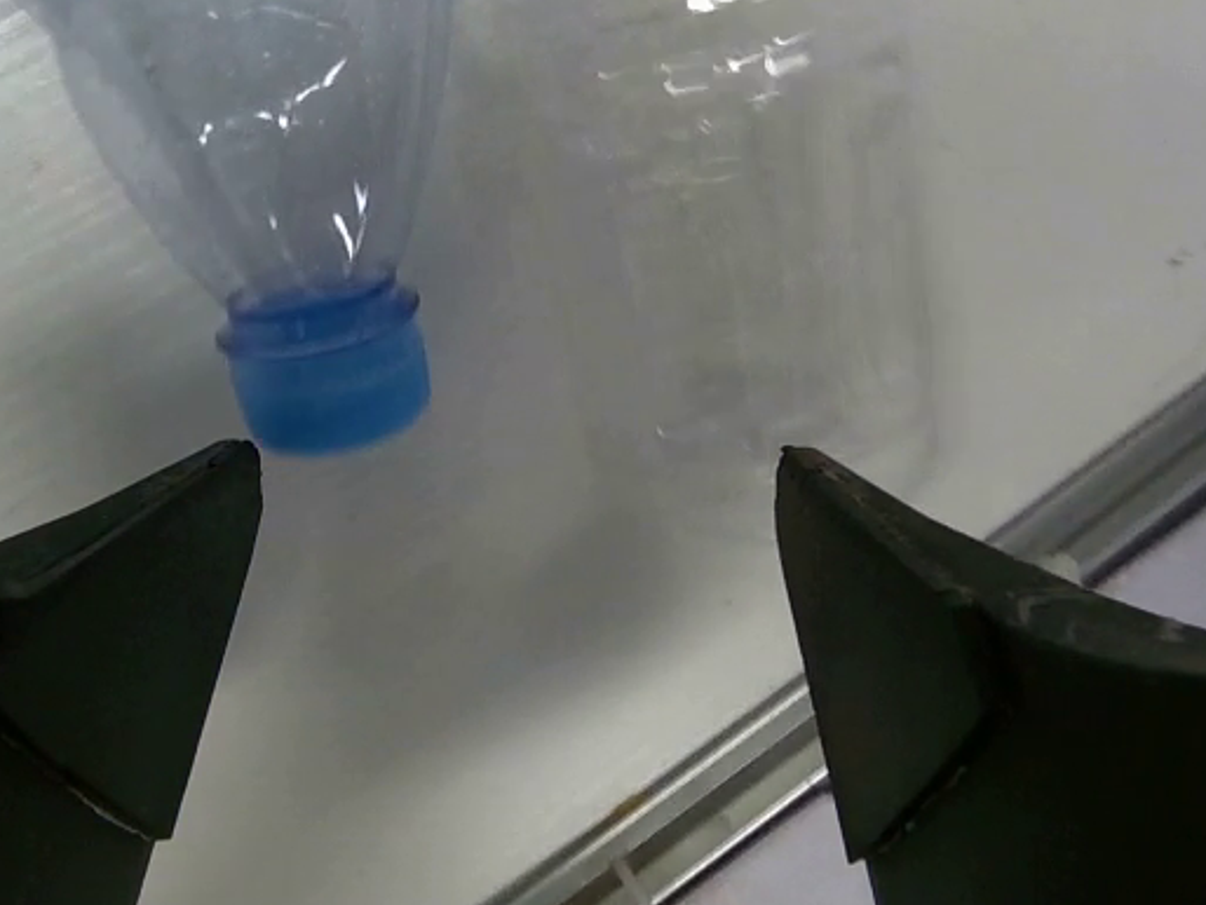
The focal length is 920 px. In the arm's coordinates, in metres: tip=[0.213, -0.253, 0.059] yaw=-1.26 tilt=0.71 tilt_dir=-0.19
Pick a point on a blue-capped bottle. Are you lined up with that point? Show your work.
Blue-capped bottle: pixel (282, 73)
Spot straight below the gripper: (438, 391)
Offset right in the image ≈ -0.028 m
Offset up in the image ≈ 0.061 m
Image right, in the arm's axes = (cos(yaw), sin(yaw)) = (cos(-1.26), sin(-1.26)) = (0.306, -0.952)
Image up, in the arm's axes = (-sin(yaw), cos(yaw)) = (0.952, 0.306)
Move = offset right × image right + offset up × image up = -0.028 × (0.306, -0.952) + 0.061 × (0.952, 0.306) = (0.050, 0.045) m
Goal = tip + move = (0.213, -0.253) + (0.050, 0.045) = (0.263, -0.208) m
Length of the move = √(0.050² + 0.045²) = 0.067 m
Lined up (within 0.02 m)? 0.067 ≥ 0.02, so no
